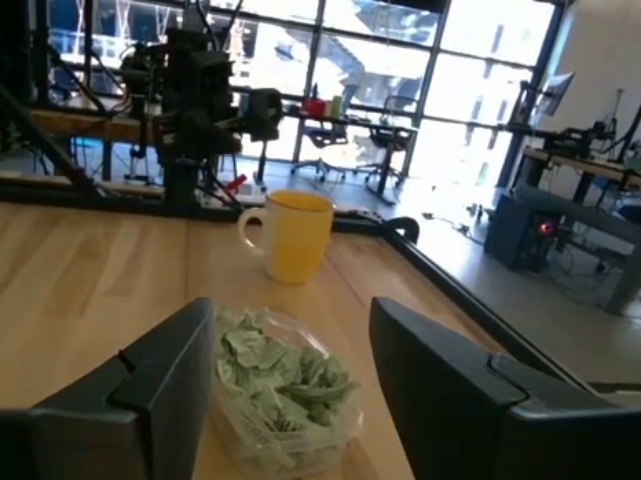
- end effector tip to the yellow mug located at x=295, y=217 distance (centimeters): 41.8
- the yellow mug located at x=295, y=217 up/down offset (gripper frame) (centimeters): down: 9.7
